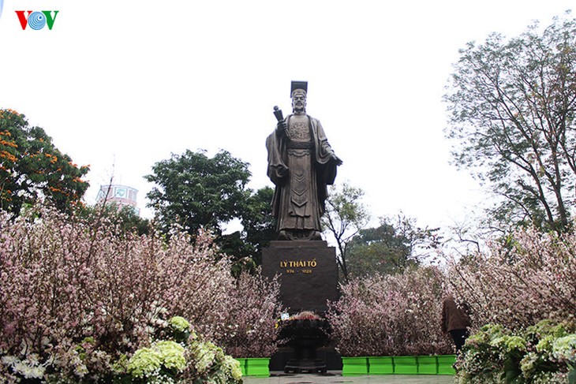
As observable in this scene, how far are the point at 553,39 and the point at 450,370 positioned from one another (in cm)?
1430

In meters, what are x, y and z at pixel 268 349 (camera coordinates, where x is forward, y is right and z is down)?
(8.52, -0.31, 2.55)

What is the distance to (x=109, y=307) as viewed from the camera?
351 centimetres

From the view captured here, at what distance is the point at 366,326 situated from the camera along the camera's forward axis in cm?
842

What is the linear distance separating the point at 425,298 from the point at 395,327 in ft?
2.34

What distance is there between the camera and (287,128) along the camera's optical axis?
37.4 feet

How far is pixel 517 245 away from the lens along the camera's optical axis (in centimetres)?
499

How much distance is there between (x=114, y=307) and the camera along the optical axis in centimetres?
353

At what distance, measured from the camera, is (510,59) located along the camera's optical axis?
18453 millimetres

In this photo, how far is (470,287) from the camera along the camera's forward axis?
5117 mm

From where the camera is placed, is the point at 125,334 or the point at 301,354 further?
the point at 301,354

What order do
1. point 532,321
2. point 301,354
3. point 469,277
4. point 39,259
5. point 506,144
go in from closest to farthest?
point 39,259, point 532,321, point 469,277, point 301,354, point 506,144

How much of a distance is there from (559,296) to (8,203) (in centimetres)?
1653

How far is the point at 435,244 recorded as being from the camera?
13656 millimetres

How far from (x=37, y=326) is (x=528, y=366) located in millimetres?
3250

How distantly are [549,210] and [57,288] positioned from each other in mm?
17332

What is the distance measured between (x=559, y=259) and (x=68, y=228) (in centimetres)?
384

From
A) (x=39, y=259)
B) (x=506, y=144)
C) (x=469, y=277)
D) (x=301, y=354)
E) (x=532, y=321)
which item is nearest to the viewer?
(x=39, y=259)

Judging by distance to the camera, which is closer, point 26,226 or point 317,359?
point 26,226

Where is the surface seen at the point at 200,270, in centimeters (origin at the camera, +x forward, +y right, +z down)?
(446, -74, 67)

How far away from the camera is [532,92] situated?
17.7 meters

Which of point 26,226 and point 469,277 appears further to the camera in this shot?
point 469,277

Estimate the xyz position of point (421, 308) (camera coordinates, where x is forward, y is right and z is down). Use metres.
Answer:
(8.42, 2.14, 1.87)
